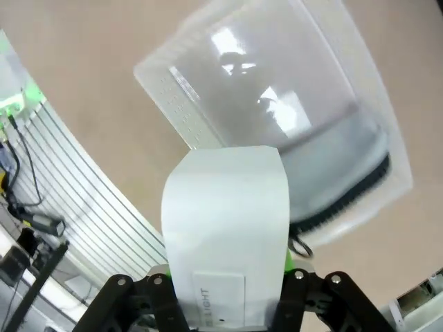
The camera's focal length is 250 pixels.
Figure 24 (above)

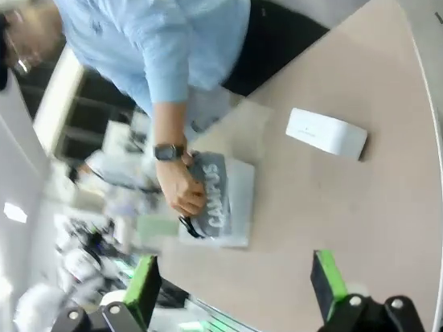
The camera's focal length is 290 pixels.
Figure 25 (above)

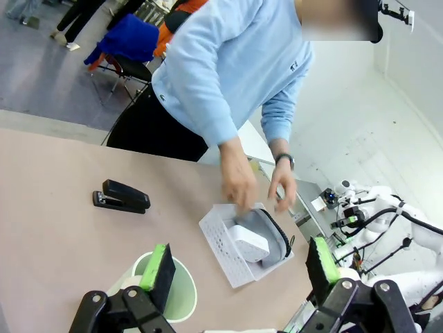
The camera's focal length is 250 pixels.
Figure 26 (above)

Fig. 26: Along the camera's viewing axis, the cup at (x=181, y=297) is 28.9cm out.
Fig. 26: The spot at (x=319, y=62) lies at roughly 254.7cm from the camera.
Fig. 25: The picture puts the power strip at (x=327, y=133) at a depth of 39.4cm.
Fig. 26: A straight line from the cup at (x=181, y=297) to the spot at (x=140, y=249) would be 19.8cm long.
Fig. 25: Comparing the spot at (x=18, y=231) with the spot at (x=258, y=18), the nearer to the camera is the spot at (x=258, y=18).
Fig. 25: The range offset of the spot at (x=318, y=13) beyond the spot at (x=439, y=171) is 162.4cm.
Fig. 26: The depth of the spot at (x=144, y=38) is 183.9cm.
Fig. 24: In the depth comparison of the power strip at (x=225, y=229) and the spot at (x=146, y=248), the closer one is the power strip at (x=225, y=229).
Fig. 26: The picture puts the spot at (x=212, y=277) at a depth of 54.7cm.
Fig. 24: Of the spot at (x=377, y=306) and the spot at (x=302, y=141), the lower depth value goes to the spot at (x=302, y=141).
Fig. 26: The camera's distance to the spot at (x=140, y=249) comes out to 45.5cm.
